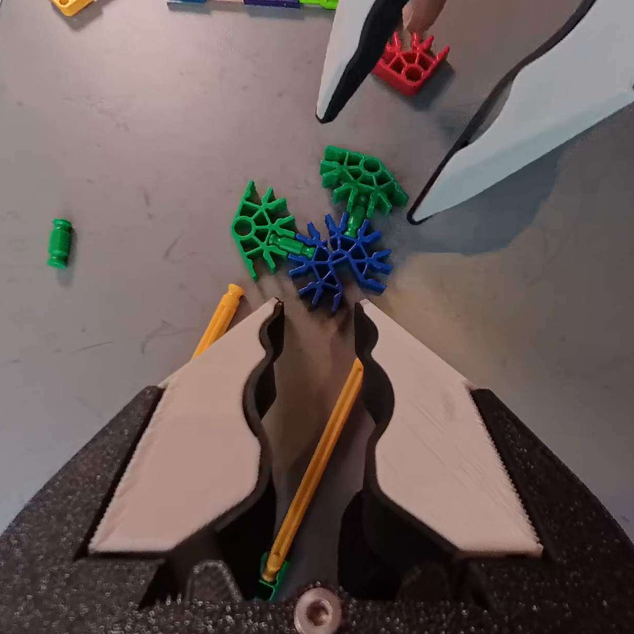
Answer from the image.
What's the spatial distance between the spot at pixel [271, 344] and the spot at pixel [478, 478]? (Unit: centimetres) 6.6 cm
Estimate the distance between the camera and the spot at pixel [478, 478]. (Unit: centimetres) 7.2 cm
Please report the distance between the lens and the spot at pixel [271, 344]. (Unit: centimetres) 11.8 cm
